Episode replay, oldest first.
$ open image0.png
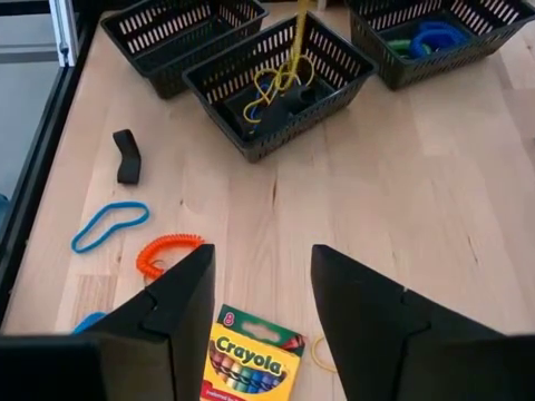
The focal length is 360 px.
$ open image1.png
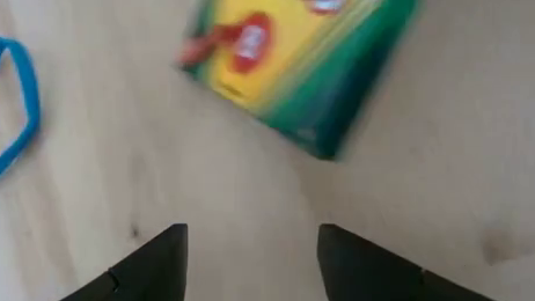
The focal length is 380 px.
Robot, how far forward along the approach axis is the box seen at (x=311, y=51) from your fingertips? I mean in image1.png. approx. 0.7 centimeters
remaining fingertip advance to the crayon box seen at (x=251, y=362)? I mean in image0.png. approx. 11.0 centimeters
